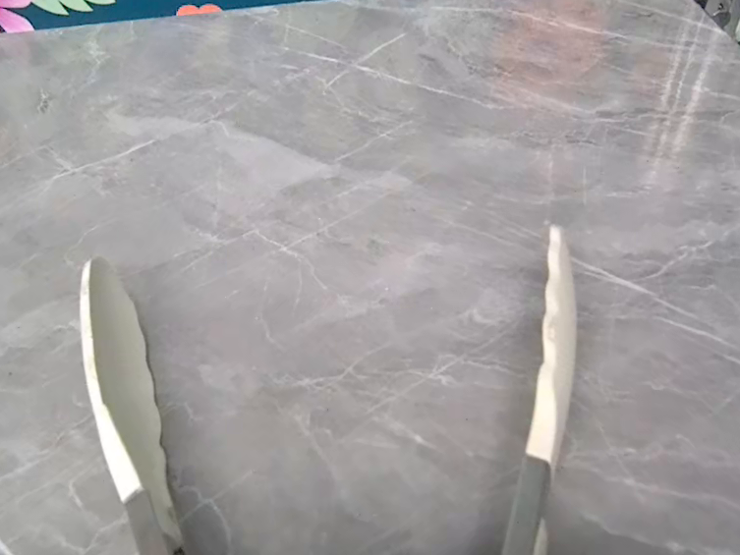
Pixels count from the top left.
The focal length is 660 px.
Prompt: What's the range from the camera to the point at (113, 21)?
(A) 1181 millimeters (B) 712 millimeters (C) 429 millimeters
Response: C

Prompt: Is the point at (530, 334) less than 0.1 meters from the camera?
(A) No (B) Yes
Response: A

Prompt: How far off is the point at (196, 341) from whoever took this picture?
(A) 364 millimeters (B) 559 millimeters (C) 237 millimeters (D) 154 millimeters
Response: C

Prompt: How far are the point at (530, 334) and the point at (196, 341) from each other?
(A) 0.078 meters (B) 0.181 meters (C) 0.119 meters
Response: C

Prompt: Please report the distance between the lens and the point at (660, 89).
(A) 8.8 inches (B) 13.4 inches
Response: B

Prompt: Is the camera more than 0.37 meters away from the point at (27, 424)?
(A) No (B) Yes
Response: A

